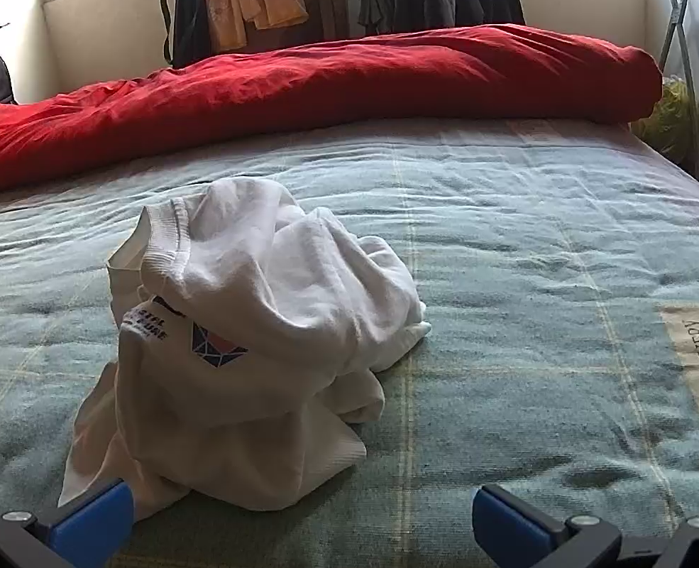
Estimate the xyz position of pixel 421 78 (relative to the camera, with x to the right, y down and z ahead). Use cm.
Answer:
(13.3, -37.1, 90.4)

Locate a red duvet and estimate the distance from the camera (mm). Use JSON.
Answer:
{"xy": [287, 82], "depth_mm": 911}

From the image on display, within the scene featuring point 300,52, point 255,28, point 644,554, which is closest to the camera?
point 644,554

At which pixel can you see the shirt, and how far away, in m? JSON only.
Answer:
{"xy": [252, 338], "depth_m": 0.254}

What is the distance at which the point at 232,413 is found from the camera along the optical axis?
27.2 cm

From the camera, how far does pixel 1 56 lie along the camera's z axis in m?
1.823

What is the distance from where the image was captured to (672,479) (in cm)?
27.3

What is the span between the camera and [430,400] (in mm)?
343

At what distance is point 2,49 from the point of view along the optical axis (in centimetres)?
202.5

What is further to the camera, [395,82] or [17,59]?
[17,59]

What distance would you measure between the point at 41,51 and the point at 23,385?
9.260ft

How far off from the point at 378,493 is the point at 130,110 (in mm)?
886

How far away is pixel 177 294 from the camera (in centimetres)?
24.8

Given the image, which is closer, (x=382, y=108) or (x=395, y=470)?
(x=395, y=470)

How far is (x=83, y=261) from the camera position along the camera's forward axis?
1.856ft

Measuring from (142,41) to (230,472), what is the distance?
9.195 feet

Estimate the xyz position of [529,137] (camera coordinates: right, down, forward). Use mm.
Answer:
(304, -253, 843)

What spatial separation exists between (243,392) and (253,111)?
74.0cm

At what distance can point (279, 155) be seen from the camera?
811 mm
